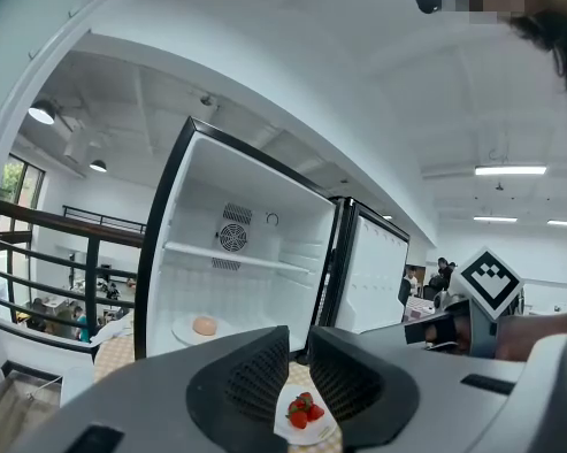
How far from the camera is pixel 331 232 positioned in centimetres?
47.2

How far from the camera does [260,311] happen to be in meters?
0.576

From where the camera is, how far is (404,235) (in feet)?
1.993

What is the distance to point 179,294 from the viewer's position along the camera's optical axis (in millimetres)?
432

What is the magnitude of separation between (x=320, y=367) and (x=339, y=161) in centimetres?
206.8

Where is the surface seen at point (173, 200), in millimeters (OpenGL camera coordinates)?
(-177, 44, -258)

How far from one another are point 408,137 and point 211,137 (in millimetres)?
3665

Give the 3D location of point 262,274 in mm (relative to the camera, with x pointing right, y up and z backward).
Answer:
(-73, -165, -588)

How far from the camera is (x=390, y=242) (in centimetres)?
55.7

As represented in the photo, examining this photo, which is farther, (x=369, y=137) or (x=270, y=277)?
(x=369, y=137)

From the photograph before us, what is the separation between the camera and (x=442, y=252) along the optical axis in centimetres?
394.8

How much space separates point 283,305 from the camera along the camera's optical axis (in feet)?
1.715

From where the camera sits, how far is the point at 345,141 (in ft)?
5.680

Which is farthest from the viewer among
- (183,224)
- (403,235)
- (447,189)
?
(447,189)

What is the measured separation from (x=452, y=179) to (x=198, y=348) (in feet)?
16.387

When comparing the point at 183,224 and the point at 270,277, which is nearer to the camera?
the point at 183,224

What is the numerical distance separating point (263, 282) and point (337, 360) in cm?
54.3

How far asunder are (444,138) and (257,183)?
375.7cm

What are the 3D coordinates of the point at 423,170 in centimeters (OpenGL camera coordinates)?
(314.4, 134.6, -318.0)

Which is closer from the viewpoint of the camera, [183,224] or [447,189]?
[183,224]

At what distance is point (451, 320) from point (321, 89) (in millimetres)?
2123

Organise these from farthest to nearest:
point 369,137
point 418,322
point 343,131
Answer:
point 369,137 > point 343,131 > point 418,322

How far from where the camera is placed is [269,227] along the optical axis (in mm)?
600
